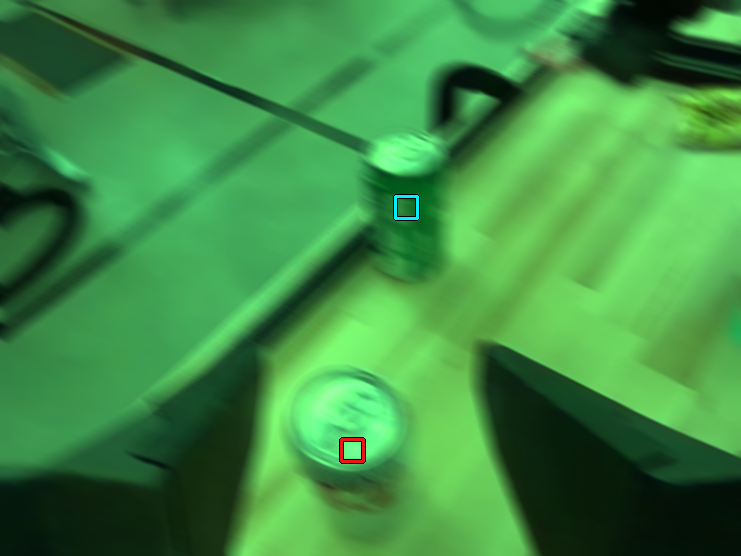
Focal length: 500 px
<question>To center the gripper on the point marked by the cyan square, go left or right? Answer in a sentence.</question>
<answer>To reach the point marked by the cyan square, the hand has to go right.</answer>
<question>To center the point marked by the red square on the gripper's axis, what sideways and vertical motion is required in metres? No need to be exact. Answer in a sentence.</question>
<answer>Lining up the fingers on the point marked by the red square means moving them 0.00 m to the left and 0.10 m down.</answer>
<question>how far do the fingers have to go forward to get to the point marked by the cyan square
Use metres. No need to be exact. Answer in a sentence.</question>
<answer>The point marked by the cyan square lies ahead of the gripper tips, along the gripper axis, by 0.28 m.</answer>
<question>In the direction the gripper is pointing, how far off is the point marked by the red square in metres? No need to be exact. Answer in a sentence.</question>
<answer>Only counting the approach direction, the point marked by the red square is forward of the fingertip plane by 0.10 m.</answer>
